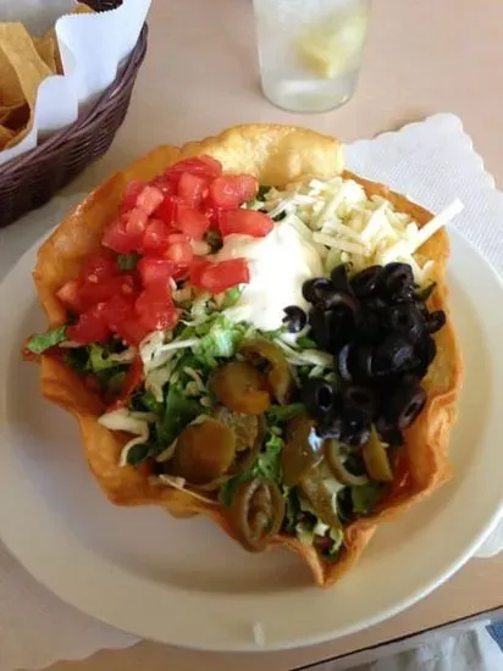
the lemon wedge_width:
2.9 centimeters
